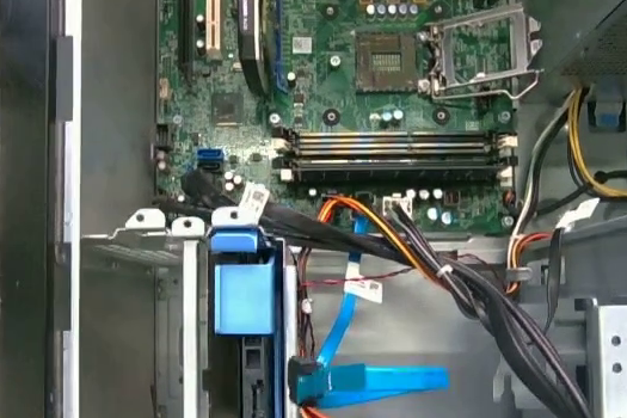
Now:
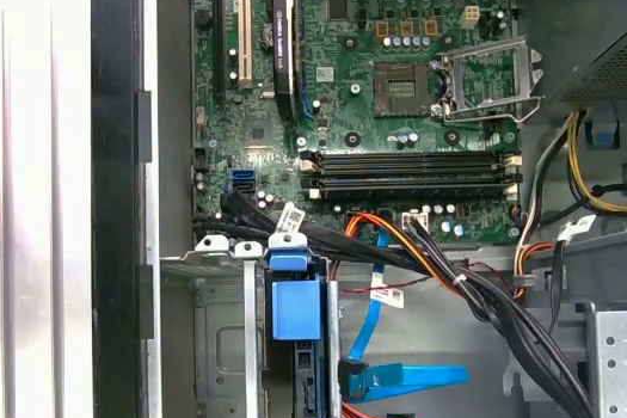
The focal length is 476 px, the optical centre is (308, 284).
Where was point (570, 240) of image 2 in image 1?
[569, 227]
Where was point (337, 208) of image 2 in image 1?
[312, 191]
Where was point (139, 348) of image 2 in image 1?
[52, 341]
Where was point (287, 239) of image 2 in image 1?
[234, 215]
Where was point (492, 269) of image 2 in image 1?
[484, 262]
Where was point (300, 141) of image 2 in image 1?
[273, 118]
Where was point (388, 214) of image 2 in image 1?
[368, 198]
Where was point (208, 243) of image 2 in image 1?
[141, 218]
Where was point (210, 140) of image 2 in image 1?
[175, 115]
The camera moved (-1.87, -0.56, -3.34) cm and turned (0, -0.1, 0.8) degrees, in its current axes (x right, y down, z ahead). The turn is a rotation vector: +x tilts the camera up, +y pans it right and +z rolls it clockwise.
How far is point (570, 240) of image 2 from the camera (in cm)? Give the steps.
Same point in image 1: (569, 227)
Lens distortion: small
With the camera's turn undone = (569, 227) rotated by (0, 0.1, -0.8) degrees = (569, 223)
Parallax in y = 223 − 240 = -17 px
Pixels from centre = 223 − 284 = -61 px
Depth = (focal length × move down − pixels from centre × move ahead) ÷ parallax = (476 × (-0.56) − (-61) × (-3.34)) ÷ (-17) = (-266.56 − 203.74) ÷ (-17) = -470.3 ÷ (-17) = 27.7 cm
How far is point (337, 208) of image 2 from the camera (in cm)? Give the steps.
Same point in image 1: (312, 191)
Lens distortion: small
With the camera's turn undone = (312, 191) rotated by (0, 0.1, -0.8) degrees = (312, 191)
Parallax in x = 312 − 337 = -25 px
Pixels from centre = 312 − 308 = 4 px
Depth = (focal length × move right − pixels from centre × move ahead) ÷ parallax = (476 × (-1.87) − 4 × (-3.34)) ÷ (-25) = (-890.12 − (-13.36)) ÷ (-25) = -876.76 ÷ (-25) = 35.1 cm
